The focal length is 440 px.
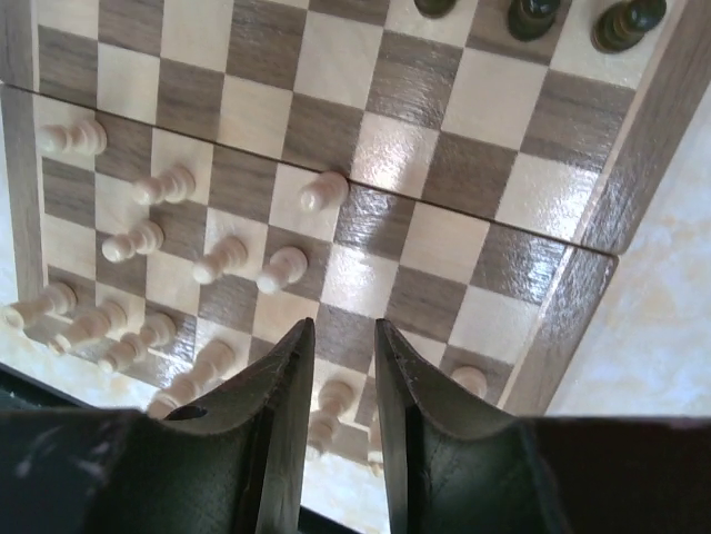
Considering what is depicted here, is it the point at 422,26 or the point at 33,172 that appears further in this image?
the point at 33,172

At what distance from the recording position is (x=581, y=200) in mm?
164

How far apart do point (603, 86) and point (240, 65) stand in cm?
13.8

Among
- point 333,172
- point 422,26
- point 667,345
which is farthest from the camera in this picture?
point 667,345

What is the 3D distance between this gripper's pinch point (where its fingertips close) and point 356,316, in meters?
0.053

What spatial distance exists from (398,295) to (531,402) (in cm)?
7.8

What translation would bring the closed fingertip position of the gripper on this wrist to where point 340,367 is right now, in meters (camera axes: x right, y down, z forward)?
(-0.004, 0.027, 0.065)

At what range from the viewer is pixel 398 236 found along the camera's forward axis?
185mm

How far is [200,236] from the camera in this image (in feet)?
0.679

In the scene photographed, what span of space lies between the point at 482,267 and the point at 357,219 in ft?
0.184

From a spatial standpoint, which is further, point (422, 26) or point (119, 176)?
point (119, 176)

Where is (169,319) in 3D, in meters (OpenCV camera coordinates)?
(-0.097, 0.026, 0.227)

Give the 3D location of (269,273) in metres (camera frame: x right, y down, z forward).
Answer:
(-0.035, 0.001, 0.176)

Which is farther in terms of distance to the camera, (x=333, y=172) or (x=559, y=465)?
(x=333, y=172)

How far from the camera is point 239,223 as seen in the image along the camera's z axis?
200 mm

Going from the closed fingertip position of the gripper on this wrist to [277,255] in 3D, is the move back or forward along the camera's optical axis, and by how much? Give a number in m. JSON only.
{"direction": "forward", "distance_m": 0.043}

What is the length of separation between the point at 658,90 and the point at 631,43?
0.022 metres

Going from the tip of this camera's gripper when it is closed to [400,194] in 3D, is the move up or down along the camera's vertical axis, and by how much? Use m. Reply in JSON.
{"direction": "up", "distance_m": 0.051}

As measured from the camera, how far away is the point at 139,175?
204 millimetres

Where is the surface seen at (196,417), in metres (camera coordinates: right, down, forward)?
(-0.025, 0.023, 0.068)

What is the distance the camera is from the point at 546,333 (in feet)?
0.602

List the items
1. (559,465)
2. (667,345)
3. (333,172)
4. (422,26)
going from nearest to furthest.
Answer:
(559,465) → (422,26) → (333,172) → (667,345)

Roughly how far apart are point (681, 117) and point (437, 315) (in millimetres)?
114

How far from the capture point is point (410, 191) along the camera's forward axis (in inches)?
6.99

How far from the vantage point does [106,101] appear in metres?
0.196

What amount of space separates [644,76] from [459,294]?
102 mm

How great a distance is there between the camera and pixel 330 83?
171 millimetres
